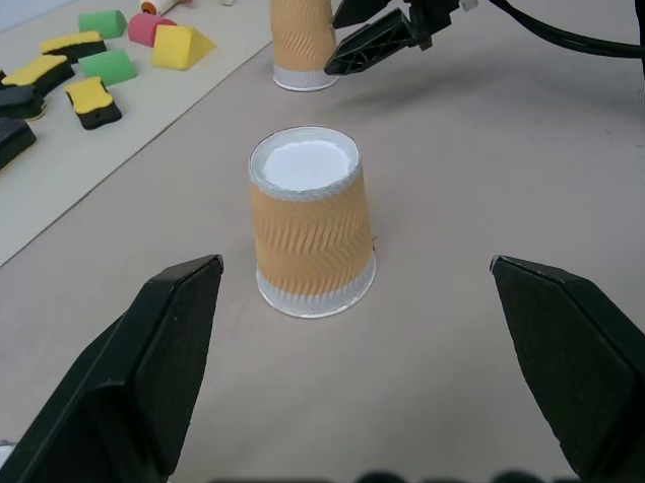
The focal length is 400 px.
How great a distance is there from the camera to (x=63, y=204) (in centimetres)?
30.4

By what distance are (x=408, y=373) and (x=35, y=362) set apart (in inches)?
7.86

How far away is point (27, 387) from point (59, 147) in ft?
0.775

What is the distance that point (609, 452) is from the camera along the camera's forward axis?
0.064m

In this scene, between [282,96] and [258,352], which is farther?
[282,96]

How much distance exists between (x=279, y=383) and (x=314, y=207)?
0.294 ft

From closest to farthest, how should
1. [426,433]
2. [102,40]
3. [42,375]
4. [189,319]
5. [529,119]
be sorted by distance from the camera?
1. [189,319]
2. [426,433]
3. [42,375]
4. [529,119]
5. [102,40]

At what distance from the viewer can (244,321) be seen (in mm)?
224

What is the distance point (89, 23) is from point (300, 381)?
0.561 metres

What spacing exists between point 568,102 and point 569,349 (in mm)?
360

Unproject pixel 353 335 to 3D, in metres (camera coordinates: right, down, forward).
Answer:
(0.017, 0.050, 0.213)

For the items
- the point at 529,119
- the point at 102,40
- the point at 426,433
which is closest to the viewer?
the point at 426,433

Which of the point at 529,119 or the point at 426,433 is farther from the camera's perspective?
the point at 529,119

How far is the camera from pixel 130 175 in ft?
1.062

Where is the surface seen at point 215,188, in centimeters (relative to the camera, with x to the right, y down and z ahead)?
(-8.0, -4.0, 30.4)

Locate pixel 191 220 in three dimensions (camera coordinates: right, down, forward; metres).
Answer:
(-0.092, -0.015, 0.282)

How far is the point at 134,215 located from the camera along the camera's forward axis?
289 mm

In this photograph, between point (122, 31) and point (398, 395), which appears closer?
point (398, 395)

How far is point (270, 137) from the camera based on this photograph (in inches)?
7.83

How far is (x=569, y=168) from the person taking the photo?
29.4 centimetres

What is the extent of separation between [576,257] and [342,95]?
24.6 cm

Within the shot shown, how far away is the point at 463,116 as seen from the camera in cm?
34.6

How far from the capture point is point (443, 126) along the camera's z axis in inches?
13.29
